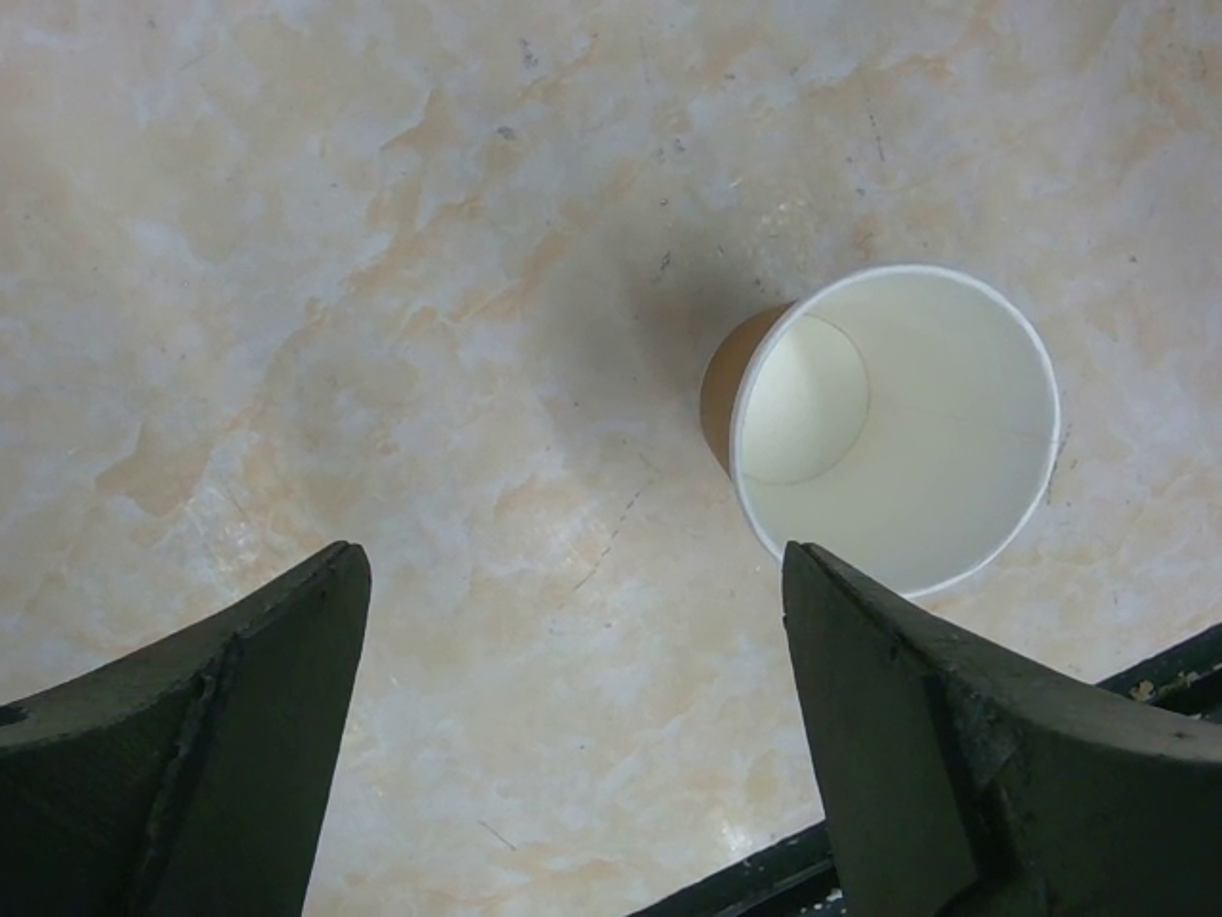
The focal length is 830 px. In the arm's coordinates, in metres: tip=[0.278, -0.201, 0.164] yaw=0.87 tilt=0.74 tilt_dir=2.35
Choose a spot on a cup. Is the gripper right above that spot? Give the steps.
Cup: at (877, 390)
Where the gripper would land: (536, 456)
Error right in the picture ≈ 0.123 m
Error up in the picture ≈ 0.024 m
Picture right, in the arm's axes = (cos(yaw), sin(yaw)) = (cos(0.87), sin(0.87)) = (0.645, 0.764)
Picture up, in the arm's axes = (-sin(yaw), cos(yaw)) = (-0.764, 0.645)
Move = error right × picture right + error up × picture up = 0.123 × (0.645, 0.764) + 0.024 × (-0.764, 0.645) = (0.061, 0.109) m
Goal = tip + move = (0.278, -0.201) + (0.061, 0.109) = (0.339, -0.092) m
Distance to move = √(0.061² + 0.109²) = 0.125 m
Lined up (within 0.02 m)? 0.125 ≥ 0.02, so no
